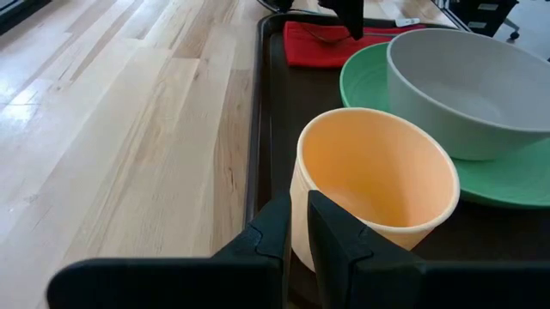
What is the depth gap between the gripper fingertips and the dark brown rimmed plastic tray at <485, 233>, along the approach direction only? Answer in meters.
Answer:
0.097 m
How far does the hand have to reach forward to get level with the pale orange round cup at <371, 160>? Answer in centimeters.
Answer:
8.2 cm
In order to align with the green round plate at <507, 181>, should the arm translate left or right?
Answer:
Right
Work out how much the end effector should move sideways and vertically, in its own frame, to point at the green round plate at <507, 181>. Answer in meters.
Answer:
Right 0.198 m, then down 0.051 m
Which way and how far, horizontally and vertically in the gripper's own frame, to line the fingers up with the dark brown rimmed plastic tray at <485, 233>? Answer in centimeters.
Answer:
Right 16.3 cm, then down 8.2 cm
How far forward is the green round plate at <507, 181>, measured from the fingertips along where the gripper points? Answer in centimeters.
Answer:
13.1 cm
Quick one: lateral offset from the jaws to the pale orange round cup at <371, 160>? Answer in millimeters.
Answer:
Right 55 mm
